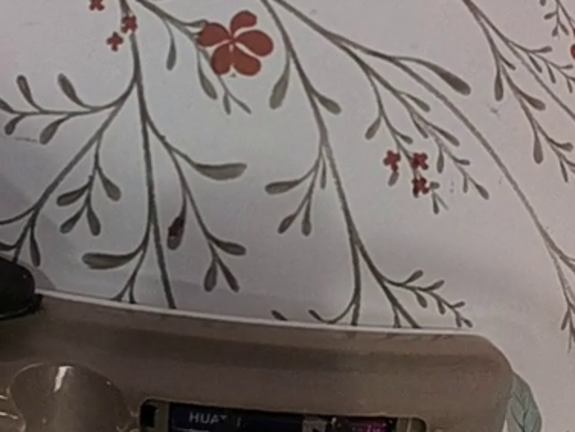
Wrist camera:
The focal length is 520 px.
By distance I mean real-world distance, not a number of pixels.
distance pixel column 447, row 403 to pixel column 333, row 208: 4.8cm
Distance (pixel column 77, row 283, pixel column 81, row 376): 2.7cm
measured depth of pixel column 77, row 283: 11.4cm
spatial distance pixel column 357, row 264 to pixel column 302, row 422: 3.7cm
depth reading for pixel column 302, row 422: 9.7cm
